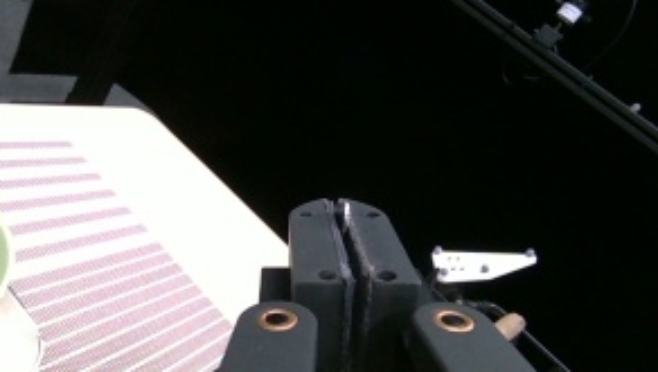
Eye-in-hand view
Input: I want to know how far the mat located at 107,276 is from the camera. Answer in a sentence. Don't guess: give "NOT_FOUND" if it isn't shown.
Output: Along the camera's viewing axis, the mat located at 107,276 is 34.1 cm out.
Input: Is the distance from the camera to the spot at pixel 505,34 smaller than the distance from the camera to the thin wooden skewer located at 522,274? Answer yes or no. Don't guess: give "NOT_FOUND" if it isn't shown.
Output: NOT_FOUND
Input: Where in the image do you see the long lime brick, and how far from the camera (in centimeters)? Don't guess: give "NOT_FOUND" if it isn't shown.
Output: NOT_FOUND
Input: Please give distance of the spot at pixel 152,325 from the spot at pixel 530,291. Answer in a sentence.
Output: A straight line from the spot at pixel 152,325 to the spot at pixel 530,291 would be 113.2 cm long.
Input: Compute the depth of the spot at pixel 188,197 in camera coordinates. Answer in a sentence.
Output: The spot at pixel 188,197 lies at roughly 49.2 cm from the camera.
